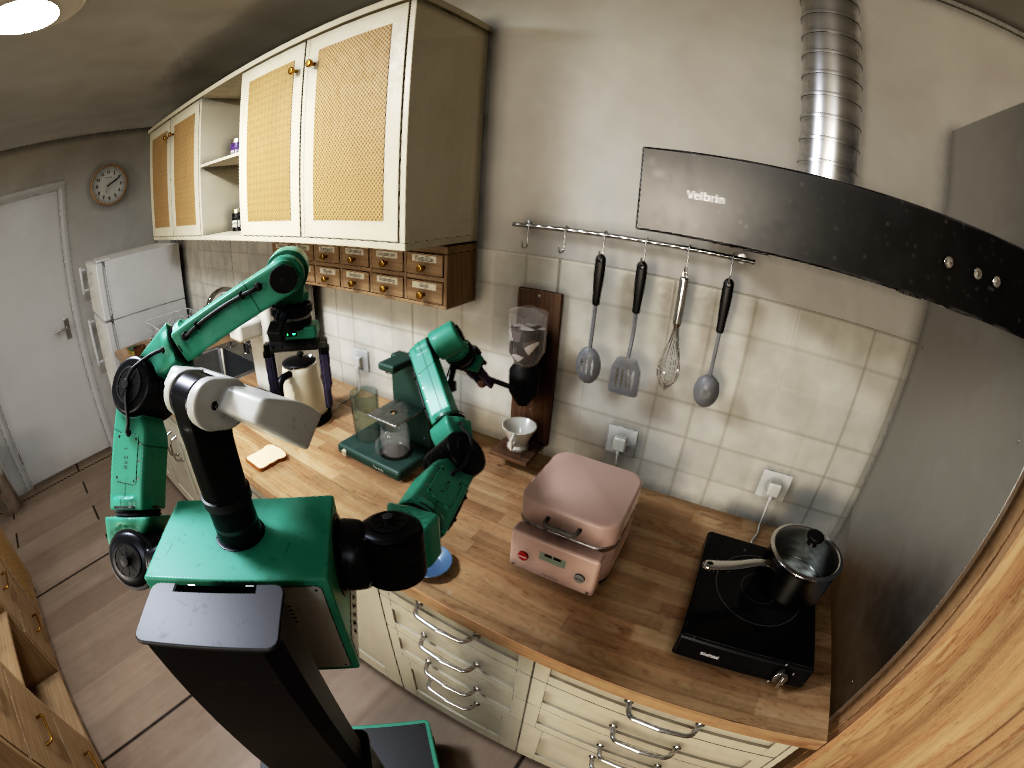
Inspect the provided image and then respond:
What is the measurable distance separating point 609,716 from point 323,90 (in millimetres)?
1656

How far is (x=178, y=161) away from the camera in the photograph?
1.423 m

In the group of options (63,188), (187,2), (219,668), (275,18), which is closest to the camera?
(219,668)

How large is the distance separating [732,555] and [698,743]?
1.445 feet

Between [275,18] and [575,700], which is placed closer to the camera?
[575,700]

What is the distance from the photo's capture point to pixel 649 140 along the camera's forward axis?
2.901ft

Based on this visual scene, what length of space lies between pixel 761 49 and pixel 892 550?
1085mm

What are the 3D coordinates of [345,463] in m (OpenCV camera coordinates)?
(-0.488, 0.233, 1.227)

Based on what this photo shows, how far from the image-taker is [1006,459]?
1.075 feet

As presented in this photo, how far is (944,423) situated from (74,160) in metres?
4.234

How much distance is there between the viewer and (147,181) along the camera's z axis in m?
2.252

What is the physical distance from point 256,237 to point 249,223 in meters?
0.065

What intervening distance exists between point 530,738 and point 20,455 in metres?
3.706

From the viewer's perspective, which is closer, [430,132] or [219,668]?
[219,668]

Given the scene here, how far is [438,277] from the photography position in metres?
1.138

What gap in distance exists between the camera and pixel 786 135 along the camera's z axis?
0.726 m

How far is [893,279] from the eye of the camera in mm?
396

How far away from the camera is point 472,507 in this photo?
1.100 metres

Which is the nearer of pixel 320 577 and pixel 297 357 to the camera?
pixel 320 577

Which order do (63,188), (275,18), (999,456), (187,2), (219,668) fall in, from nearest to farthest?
(219,668) < (999,456) < (187,2) < (275,18) < (63,188)

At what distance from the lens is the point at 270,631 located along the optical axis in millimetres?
330

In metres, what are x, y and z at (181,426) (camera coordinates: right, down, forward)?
(-0.350, 0.045, 0.378)

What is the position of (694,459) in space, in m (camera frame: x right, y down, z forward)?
(0.485, 0.201, 1.101)
